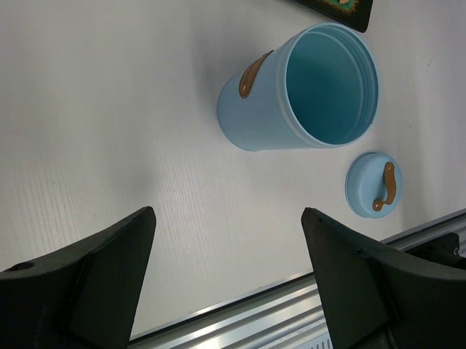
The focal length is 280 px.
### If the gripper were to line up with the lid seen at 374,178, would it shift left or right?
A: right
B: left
A

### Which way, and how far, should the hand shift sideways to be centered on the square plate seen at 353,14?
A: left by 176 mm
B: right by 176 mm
B

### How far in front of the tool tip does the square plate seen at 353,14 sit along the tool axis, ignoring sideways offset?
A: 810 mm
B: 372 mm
B

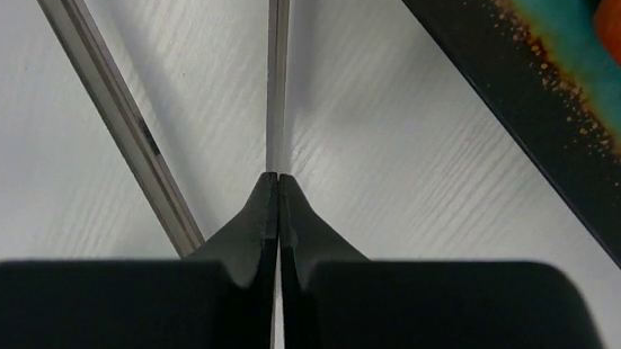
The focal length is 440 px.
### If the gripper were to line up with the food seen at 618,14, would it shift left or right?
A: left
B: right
B

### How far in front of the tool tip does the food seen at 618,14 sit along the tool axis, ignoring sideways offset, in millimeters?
18 mm

